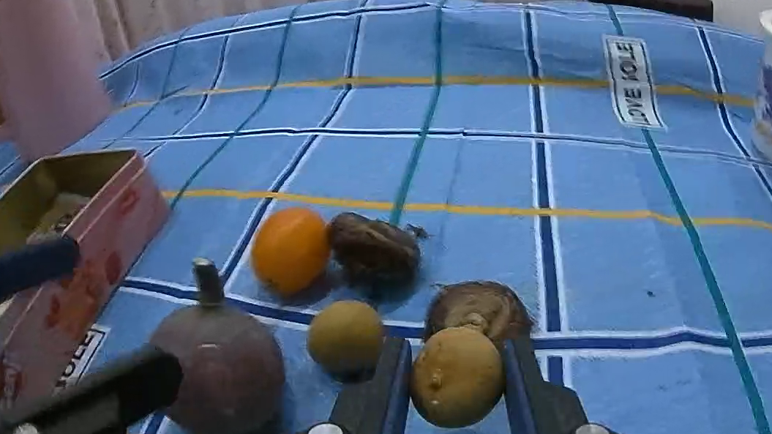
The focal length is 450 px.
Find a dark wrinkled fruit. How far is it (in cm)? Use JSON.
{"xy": [376, 252], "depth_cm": 18.0}
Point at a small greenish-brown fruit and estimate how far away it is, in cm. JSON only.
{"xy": [457, 375], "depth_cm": 10.9}
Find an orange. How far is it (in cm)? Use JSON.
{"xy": [291, 246], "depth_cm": 18.1}
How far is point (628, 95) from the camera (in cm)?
32.0
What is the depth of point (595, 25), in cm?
33.0
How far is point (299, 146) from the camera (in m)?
0.293
